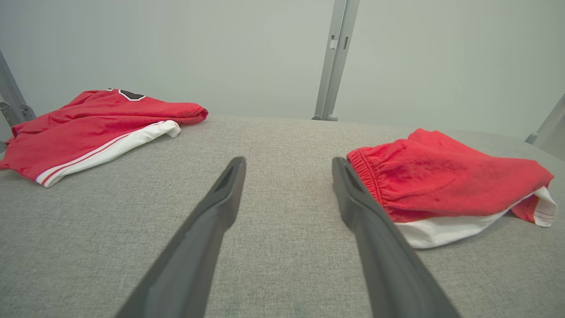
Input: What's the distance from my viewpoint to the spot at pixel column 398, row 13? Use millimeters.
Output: about 628 millimeters
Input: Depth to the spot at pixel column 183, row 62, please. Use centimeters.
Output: about 64.9 centimeters
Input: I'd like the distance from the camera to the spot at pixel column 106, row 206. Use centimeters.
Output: about 21.4 centimeters
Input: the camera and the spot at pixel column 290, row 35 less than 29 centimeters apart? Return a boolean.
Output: false
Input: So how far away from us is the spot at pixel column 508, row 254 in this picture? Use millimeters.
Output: about 210 millimeters
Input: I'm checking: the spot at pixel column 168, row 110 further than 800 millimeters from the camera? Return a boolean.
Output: false
